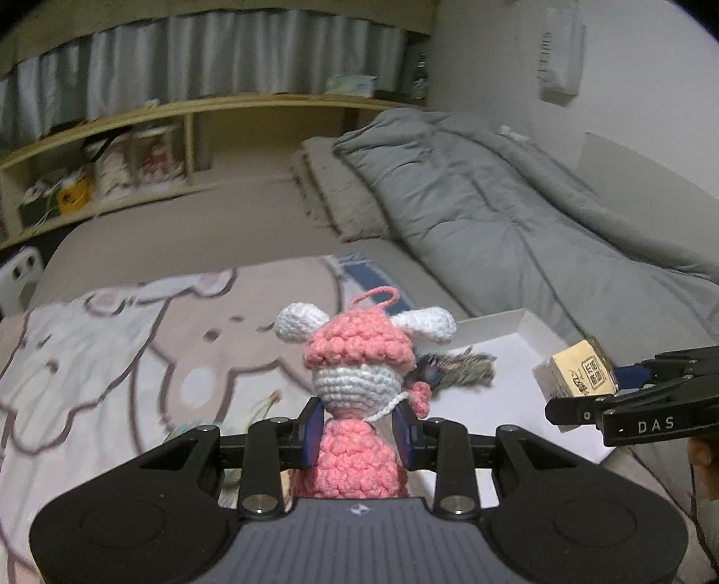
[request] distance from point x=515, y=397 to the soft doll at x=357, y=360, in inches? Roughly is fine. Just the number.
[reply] 14
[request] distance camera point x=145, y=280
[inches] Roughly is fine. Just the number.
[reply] 22
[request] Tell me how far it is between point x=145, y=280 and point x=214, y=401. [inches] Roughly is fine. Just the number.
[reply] 14
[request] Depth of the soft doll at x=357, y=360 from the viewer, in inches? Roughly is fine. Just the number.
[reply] 6
